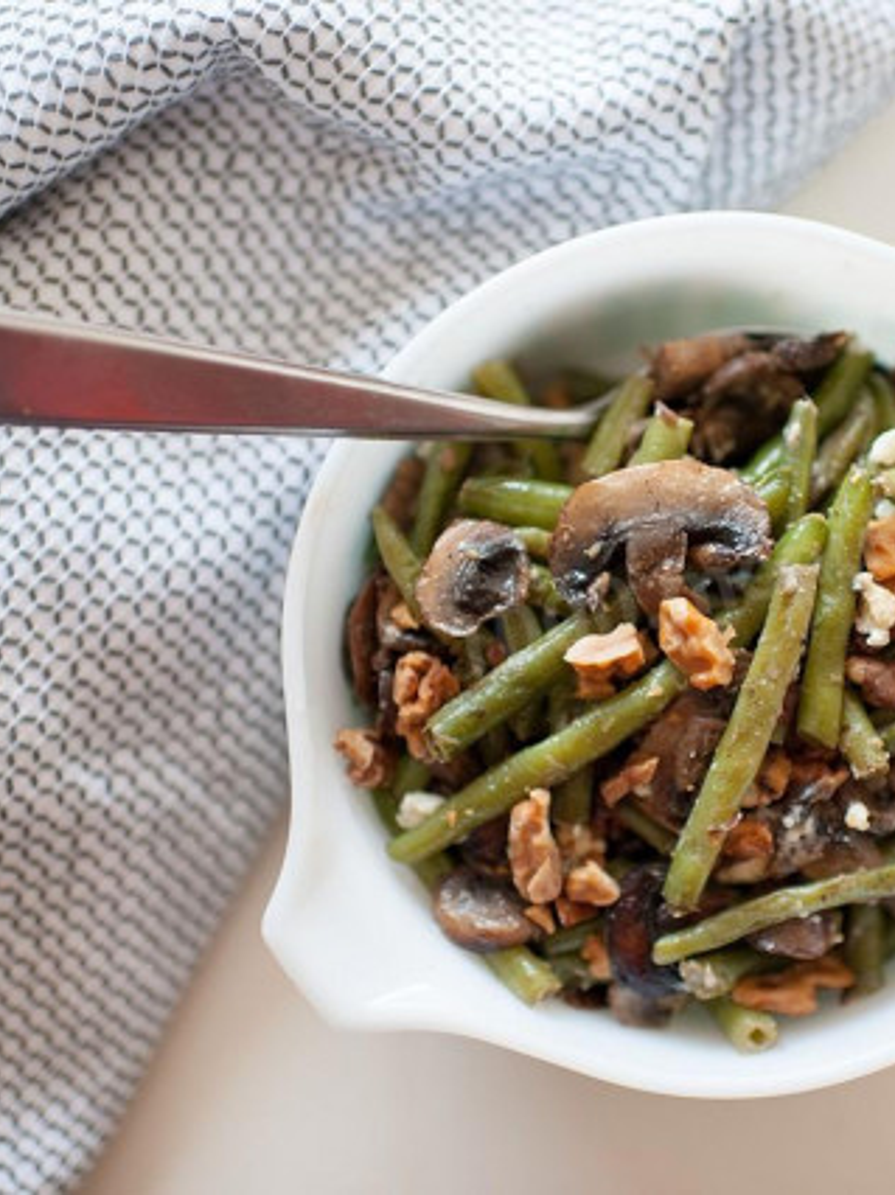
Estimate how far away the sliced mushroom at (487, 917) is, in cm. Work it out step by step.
Opposite edges: (437, 924), (539, 925)
Actual span: about 2.0 cm
Span in the image = sqrt((539 - 437)^2 + (925 - 924)^2) = 102 px
Focal length: about 2380 px
Depth = focal length * actual span / span in the image = 2380 * 2.0 / 102 = 46.7 cm
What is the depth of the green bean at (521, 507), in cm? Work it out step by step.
Opposite edges: (457, 496), (563, 507)
Actual span: about 2.1 cm
Span in the image = sqrt((563 - 457)^2 + (507 - 496)^2) = 107 px
Depth = focal length * actual span / span in the image = 2380 * 2.1 / 107 = 46.7 cm
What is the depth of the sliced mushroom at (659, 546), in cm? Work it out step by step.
Opposite edges: (552, 577), (761, 497)
Actual span: about 4.3 cm
Span in the image = sqrt((761 - 552)^2 + (577 - 497)^2) = 224 px
Depth = focal length * actual span / span in the image = 2380 * 4.3 / 224 = 45.7 cm
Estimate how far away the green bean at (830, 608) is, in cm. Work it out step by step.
Opposite edges: (855, 467), (816, 745)
Actual span: about 5.4 cm
Span in the image = sqrt((855 - 816)^2 + (745 - 467)^2) = 281 px
Depth = focal length * actual span / span in the image = 2380 * 5.4 / 281 = 45.7 cm
